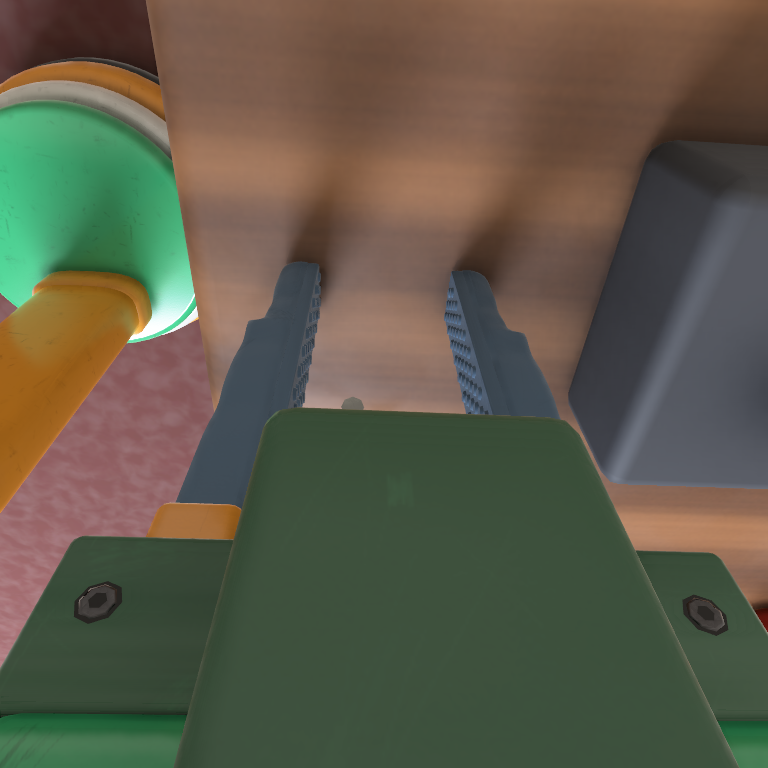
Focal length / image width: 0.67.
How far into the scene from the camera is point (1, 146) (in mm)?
675

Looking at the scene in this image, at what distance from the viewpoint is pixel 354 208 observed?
0.151 m

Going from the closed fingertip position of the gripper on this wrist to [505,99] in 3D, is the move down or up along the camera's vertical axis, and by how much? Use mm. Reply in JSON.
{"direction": "up", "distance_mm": 44}

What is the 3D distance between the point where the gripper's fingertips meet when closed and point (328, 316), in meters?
0.020

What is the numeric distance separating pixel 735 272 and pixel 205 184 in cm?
13.5

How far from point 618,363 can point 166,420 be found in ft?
3.935

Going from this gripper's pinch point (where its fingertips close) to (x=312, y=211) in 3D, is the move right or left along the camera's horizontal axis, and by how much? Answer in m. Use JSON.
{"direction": "left", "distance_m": 0.021}

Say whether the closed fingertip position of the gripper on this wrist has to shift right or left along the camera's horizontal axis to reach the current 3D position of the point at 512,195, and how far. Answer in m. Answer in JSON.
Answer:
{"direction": "right", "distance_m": 0.037}

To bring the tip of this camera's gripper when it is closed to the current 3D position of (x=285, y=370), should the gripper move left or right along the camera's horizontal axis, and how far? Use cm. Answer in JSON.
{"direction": "left", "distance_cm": 2.1}

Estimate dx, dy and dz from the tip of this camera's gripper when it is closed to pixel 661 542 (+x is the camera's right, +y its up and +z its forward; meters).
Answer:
(0.128, -0.103, 0.076)

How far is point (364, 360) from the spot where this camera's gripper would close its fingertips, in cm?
2.7

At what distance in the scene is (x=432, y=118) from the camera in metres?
0.137

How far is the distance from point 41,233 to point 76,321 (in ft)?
0.569

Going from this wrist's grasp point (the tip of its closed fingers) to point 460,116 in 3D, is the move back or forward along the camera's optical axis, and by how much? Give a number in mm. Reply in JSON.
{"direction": "back", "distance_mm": 29}

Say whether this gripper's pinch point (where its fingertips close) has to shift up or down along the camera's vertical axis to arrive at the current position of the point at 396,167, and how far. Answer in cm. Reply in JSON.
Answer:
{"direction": "up", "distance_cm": 3.0}

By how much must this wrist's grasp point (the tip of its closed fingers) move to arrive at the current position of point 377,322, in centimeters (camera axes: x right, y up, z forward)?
(-0.2, -0.9, 0.7)

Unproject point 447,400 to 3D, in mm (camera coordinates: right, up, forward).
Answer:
(23, -6, 192)

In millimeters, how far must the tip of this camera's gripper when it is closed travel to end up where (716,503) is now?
176

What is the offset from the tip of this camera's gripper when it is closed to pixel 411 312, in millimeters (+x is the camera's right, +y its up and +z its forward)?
(9, -6, 5)

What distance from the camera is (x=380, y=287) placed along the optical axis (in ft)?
0.543
